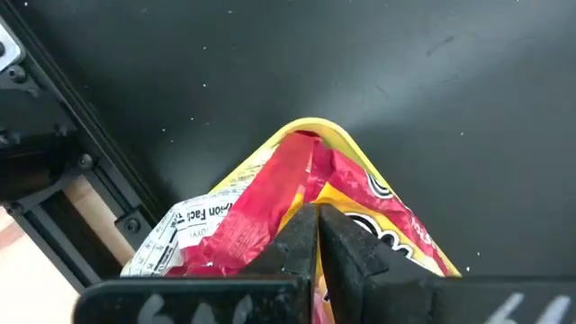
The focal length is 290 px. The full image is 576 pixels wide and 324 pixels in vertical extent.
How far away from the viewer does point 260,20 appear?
0.559ft

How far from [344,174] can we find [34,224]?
192 millimetres

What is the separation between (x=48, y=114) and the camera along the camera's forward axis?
0.486 feet

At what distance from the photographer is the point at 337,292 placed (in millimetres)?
78

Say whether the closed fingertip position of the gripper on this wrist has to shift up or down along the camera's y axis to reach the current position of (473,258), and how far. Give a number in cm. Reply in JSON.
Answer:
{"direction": "down", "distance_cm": 5.0}

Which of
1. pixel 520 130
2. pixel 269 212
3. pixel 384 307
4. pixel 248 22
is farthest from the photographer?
pixel 520 130

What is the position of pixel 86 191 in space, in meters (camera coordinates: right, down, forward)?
(-0.130, 0.017, 0.185)

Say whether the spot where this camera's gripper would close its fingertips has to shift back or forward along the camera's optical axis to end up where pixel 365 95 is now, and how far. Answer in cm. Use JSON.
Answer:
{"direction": "forward", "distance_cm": 7.3}

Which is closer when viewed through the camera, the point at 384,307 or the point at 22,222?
the point at 384,307

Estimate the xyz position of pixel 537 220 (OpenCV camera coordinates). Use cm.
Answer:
(17.8, 4.0, 20.8)

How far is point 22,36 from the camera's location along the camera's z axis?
0.522 feet

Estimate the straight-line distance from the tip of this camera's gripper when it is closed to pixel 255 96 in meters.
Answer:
0.098

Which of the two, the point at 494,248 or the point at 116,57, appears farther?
the point at 494,248

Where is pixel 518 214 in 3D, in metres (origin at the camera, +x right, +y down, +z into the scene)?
(0.163, 0.036, 0.206)

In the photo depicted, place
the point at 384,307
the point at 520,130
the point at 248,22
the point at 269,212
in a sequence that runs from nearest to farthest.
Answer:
the point at 384,307 < the point at 269,212 < the point at 248,22 < the point at 520,130

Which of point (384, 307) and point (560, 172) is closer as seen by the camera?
point (384, 307)

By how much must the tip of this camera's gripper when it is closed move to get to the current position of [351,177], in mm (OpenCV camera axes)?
(13, -14, 0)

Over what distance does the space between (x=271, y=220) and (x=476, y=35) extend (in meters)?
0.178

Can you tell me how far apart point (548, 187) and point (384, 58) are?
0.491 ft

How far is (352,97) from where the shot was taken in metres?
0.183

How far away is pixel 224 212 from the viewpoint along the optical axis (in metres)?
0.093

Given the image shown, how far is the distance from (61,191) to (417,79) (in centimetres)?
23.8

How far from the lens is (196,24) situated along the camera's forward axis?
6.67 inches

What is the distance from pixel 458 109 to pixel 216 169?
16.2 centimetres

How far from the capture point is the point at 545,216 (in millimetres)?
208

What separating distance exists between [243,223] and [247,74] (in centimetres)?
11.5

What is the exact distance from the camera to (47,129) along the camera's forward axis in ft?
0.469
